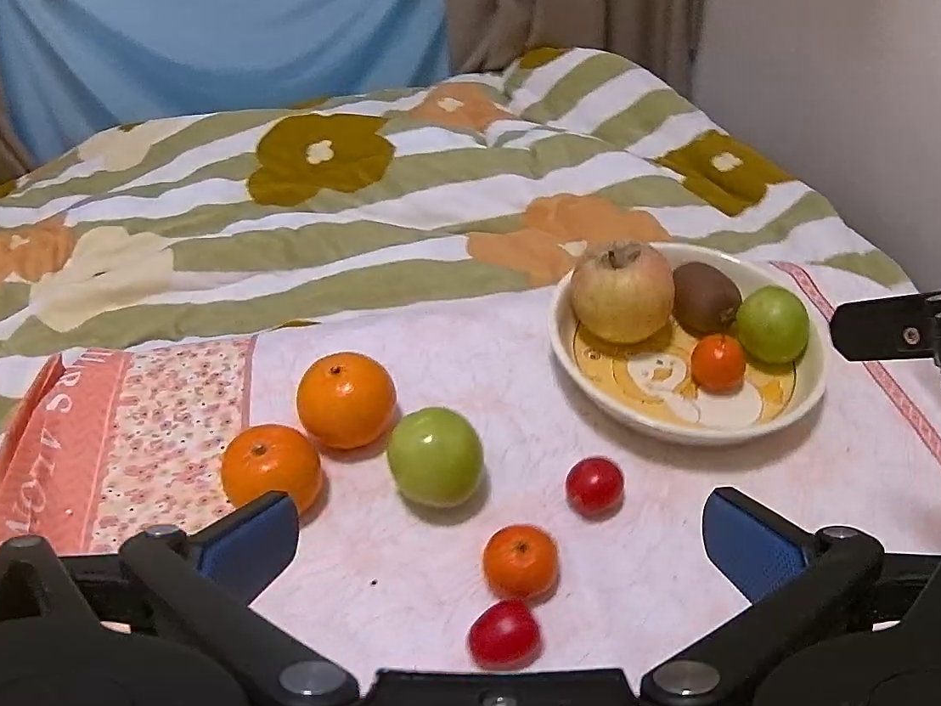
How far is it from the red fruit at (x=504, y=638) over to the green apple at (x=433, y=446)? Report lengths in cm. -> about 10.5 cm
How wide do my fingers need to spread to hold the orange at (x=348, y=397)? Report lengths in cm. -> about 5.9 cm
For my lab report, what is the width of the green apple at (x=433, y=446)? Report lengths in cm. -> about 5.0 cm
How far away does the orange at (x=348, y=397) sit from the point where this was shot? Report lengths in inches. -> about 14.2 in
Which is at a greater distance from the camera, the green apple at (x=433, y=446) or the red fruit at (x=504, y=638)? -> the green apple
